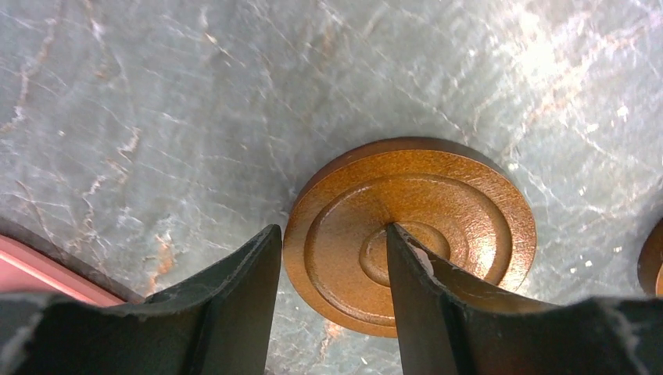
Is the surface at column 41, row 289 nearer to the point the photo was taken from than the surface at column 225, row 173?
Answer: no
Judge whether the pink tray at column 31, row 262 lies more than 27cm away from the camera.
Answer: no
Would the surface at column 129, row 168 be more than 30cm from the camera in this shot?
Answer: no
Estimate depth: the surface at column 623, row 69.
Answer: 11.6cm, roughly.
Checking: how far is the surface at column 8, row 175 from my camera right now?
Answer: Roughly 14.8cm from the viewpoint.
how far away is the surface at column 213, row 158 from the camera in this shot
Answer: 14.0cm, roughly.
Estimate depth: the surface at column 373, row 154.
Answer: 12.8cm, roughly.
